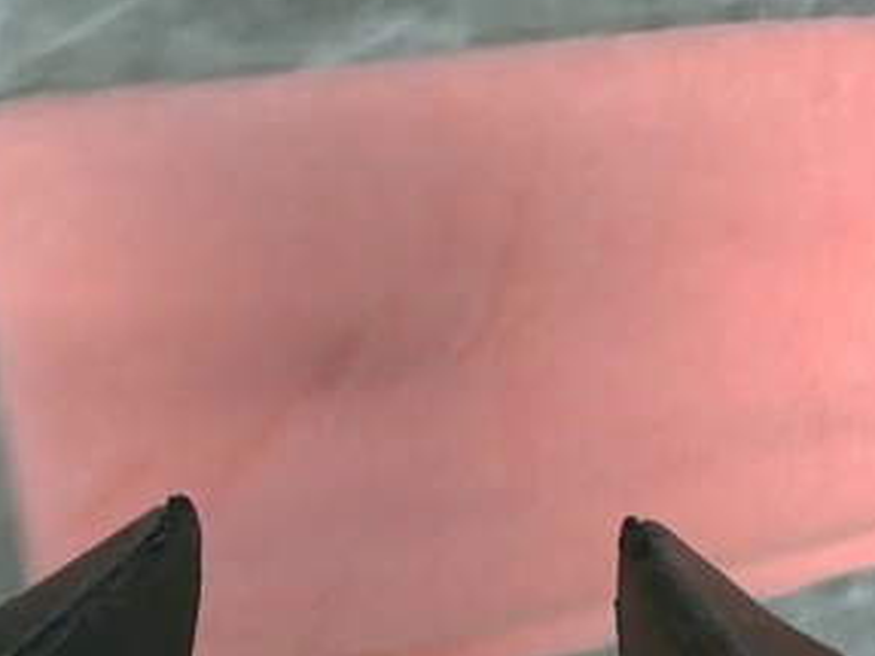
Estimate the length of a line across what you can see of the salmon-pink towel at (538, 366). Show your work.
Actual size ≈ 14.6 cm
Endpoints: (504, 51), (570, 652)
Size in pixels = sqrt((570 - 504)^2 + (652 - 51)^2) = 605 px
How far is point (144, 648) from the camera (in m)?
0.124
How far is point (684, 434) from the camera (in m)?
0.282
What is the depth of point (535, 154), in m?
0.256
